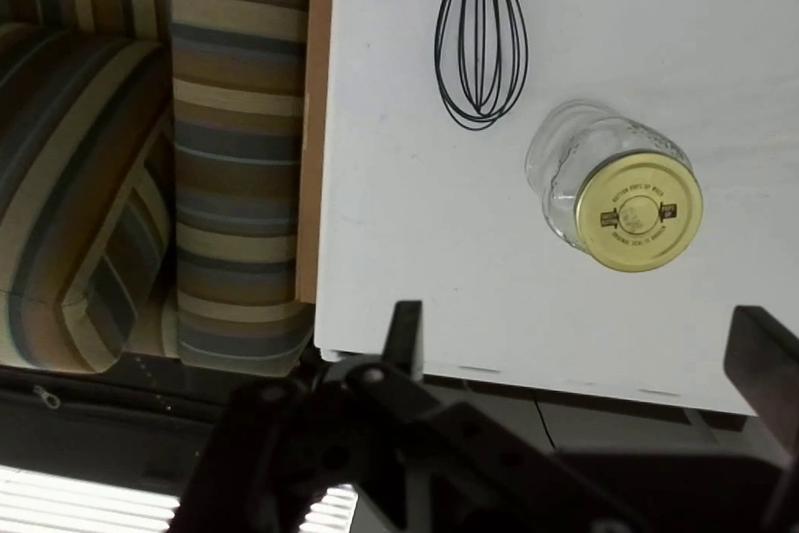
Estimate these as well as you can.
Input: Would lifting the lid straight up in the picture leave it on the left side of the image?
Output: no
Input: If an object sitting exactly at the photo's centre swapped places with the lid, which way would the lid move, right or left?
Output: left
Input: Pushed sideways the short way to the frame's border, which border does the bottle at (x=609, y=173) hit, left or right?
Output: right
